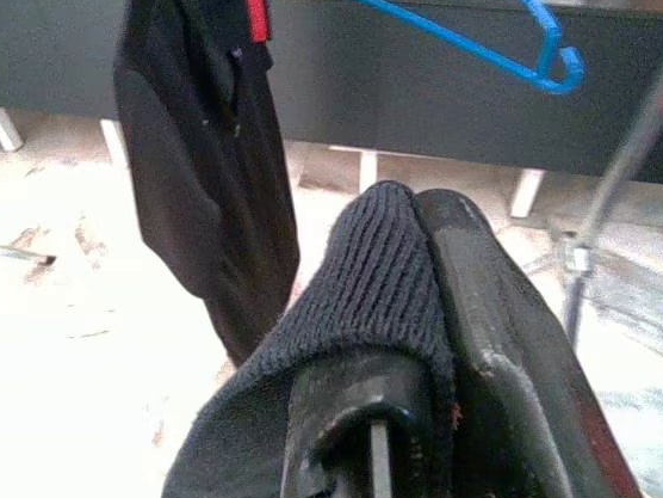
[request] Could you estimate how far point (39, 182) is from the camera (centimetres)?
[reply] roughly 138.1 cm
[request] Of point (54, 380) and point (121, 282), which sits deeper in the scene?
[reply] point (121, 282)
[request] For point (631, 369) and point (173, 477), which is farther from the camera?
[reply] point (631, 369)
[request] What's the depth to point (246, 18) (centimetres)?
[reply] roughly 49.6 cm
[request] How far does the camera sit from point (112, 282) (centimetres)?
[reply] roughly 111.3 cm
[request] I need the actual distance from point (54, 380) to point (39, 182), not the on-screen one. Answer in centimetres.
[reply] roughly 69.2 cm
